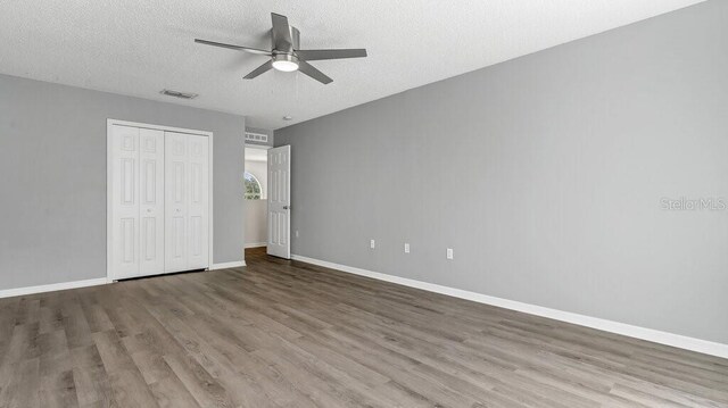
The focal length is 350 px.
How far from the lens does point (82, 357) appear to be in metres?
2.58

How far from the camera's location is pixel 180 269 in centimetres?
561

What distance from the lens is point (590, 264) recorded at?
10.8 feet

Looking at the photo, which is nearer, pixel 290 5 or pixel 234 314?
pixel 290 5

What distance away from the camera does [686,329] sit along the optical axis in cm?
281

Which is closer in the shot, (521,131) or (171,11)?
(171,11)

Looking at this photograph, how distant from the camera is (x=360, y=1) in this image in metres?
2.71

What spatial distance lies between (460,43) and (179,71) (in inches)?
125

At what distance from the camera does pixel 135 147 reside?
17.0 feet

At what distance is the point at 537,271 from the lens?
3629mm

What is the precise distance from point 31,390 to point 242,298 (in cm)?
210

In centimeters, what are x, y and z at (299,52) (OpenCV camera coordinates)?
(-55, -130, 306)

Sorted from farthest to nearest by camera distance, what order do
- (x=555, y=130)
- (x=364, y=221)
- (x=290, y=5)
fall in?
(x=364, y=221)
(x=555, y=130)
(x=290, y=5)

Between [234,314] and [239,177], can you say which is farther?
[239,177]

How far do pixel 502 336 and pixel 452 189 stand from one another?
1889 mm

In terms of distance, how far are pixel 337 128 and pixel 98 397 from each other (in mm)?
4771

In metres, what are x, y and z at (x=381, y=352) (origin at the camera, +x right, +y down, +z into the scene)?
(0.13, 1.13, 2.69)

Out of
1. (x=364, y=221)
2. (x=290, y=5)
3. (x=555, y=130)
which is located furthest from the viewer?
(x=364, y=221)

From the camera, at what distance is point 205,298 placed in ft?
13.7

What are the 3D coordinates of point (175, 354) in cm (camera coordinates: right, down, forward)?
(-140, 112, 264)

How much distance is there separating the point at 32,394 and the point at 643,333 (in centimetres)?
441

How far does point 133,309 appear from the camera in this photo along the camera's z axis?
373 cm

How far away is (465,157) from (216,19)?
9.61 ft
